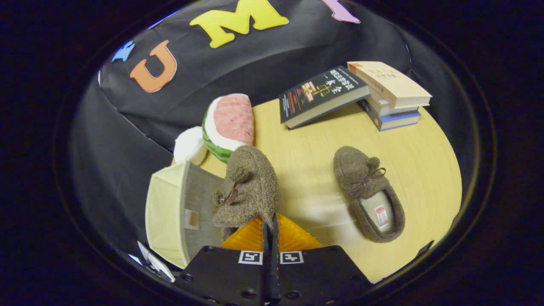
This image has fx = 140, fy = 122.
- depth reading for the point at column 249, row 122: 38.5 cm
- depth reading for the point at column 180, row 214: 16.4 cm
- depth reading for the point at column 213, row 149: 31.5 cm
